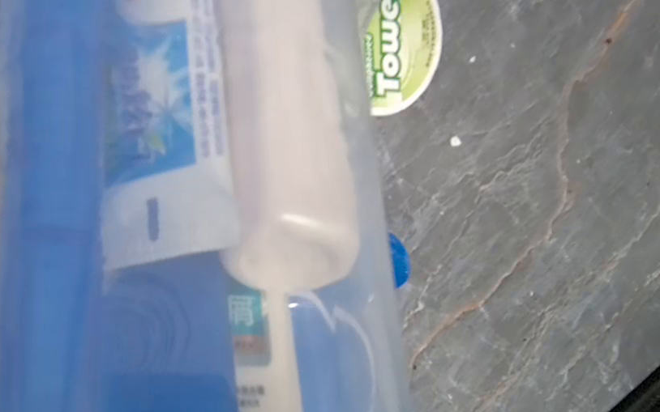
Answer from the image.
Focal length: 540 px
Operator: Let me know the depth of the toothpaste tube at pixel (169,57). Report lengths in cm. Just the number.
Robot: 8.3
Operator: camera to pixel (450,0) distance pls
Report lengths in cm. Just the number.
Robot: 21.7
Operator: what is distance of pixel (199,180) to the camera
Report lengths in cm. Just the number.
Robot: 7.8
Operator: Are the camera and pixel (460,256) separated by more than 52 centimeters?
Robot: No
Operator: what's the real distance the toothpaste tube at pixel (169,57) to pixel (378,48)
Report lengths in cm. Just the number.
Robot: 11.8
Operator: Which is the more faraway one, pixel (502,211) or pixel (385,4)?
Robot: pixel (502,211)
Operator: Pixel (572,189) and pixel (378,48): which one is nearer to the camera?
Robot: pixel (378,48)
